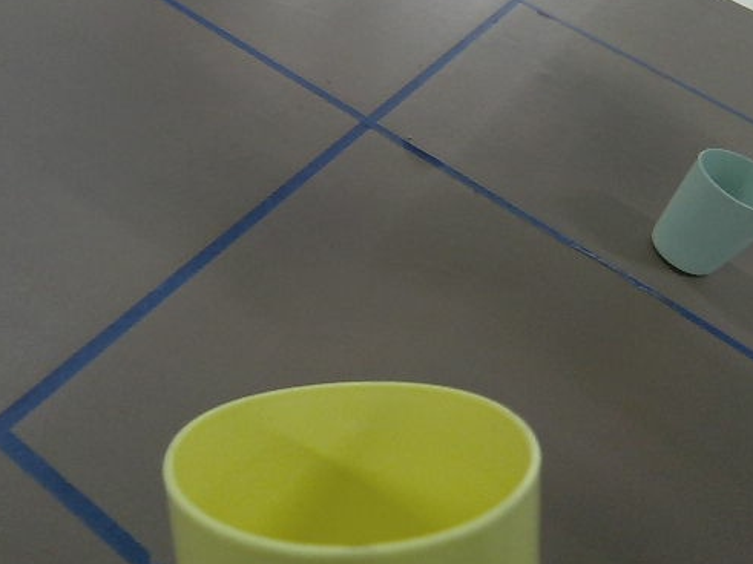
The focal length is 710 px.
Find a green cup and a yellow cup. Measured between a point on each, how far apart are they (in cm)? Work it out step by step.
Green cup: pixel (727, 201), depth ≈ 53.9 cm
Yellow cup: pixel (345, 485), depth ≈ 15.7 cm
Gap in the image plane ≈ 32.1 cm
Depth gap = 53.9 − 15.7 = 38.2 cm
Distance = √(gap in the image plane² + depth gap²) = √(32.1² + 38.2²) = 49.9 cm
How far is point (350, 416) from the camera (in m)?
0.161
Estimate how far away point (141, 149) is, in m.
0.538
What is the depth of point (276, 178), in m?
0.555
